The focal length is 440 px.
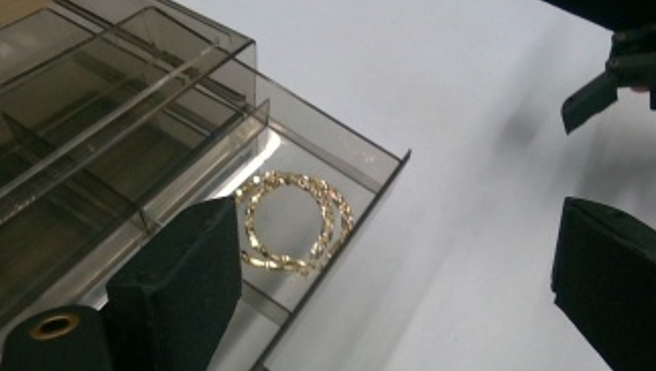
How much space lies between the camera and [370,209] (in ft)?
0.523

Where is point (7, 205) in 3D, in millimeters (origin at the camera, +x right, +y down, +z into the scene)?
(-93, 6, 134)

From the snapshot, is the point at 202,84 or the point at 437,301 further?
the point at 437,301

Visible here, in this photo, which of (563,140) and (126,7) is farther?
(563,140)

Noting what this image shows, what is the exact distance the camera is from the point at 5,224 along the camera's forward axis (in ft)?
0.439

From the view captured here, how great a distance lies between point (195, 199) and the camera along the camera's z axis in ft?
0.708

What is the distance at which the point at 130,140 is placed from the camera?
165 millimetres

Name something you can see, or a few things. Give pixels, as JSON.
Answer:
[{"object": "smoky clear divider box", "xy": [181, 73]}, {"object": "gold chain bracelet", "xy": [295, 224]}]

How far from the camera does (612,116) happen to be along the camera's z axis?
35.9 cm

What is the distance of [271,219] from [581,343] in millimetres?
193

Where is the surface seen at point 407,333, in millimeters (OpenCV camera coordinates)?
(43, 80, 233)

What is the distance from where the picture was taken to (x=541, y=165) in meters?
0.317

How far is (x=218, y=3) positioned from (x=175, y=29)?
0.205 metres

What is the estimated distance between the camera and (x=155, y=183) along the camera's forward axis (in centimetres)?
18.2

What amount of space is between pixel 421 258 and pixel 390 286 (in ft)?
0.090

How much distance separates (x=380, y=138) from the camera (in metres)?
0.314

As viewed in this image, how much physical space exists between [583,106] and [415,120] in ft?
0.373

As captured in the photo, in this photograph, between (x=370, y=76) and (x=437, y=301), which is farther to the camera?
(x=370, y=76)
